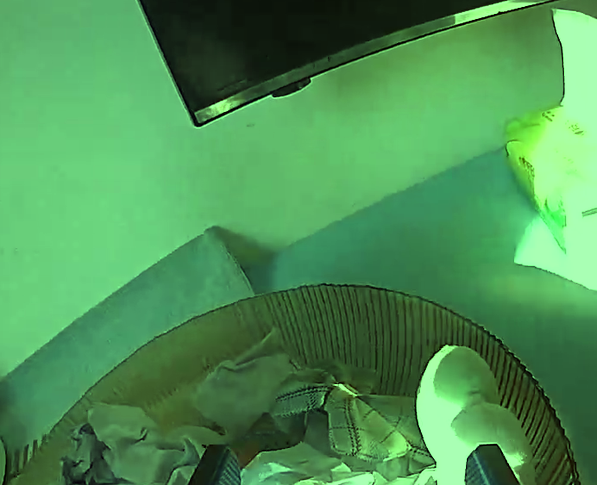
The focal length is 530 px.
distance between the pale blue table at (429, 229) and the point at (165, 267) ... 22.1 cm
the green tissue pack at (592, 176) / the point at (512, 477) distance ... 28.2 cm
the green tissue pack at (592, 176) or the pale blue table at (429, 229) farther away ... The pale blue table
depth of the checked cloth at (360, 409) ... 20.5 cm
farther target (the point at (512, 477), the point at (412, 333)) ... The point at (412, 333)
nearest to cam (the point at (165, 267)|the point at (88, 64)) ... The point at (88, 64)
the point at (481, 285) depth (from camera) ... 34.8 cm
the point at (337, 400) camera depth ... 21.1 cm
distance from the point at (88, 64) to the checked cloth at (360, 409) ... 31.6 cm
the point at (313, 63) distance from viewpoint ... 31.3 cm
